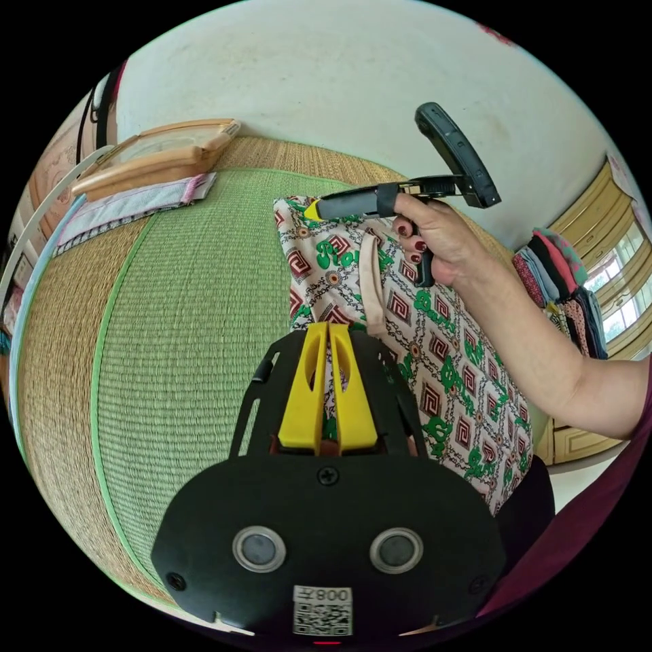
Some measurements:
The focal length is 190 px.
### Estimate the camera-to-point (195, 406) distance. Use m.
0.142 m

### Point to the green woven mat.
(176, 305)

